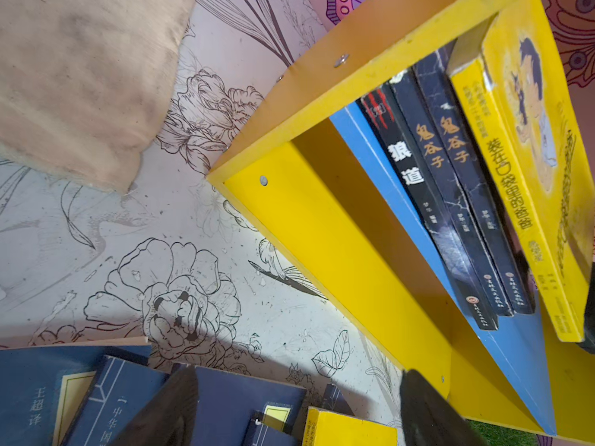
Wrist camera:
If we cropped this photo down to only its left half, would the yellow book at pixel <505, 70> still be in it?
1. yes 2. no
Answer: 2
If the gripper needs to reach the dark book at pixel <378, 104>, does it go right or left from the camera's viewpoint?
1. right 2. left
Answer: 1
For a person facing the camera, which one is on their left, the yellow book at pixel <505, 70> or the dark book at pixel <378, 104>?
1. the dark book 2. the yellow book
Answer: 2
